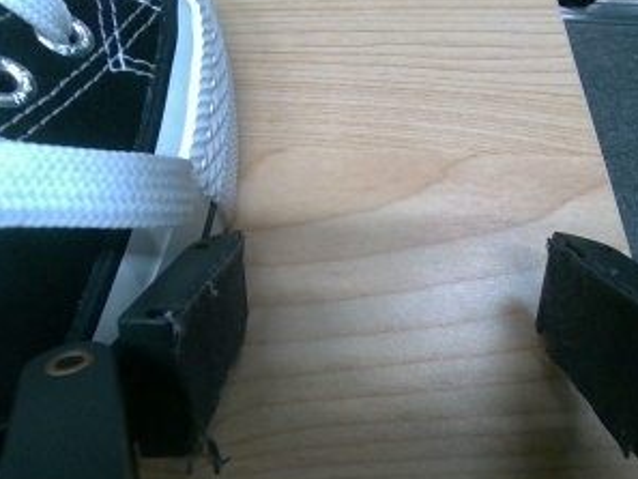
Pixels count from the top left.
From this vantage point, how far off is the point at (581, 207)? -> Close to 11.9 centimetres.
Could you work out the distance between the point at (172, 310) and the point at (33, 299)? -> That's roughly 2.9 centimetres.
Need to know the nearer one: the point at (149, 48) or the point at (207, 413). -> The point at (207, 413).
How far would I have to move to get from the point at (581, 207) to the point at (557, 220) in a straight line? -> approx 0.8 centimetres
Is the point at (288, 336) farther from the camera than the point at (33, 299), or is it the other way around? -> The point at (288, 336) is more distant.
